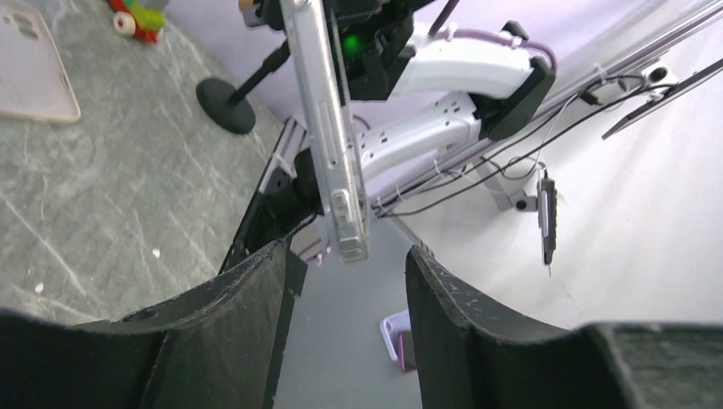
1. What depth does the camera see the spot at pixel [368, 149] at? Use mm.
486 millimeters.
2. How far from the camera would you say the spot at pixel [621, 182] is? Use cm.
108.7 centimeters.
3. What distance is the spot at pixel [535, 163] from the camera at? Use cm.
80.6 centimeters.
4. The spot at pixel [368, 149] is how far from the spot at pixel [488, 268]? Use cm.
100.6 centimeters.
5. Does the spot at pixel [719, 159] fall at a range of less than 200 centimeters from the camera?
Yes.
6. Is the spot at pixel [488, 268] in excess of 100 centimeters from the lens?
Yes.
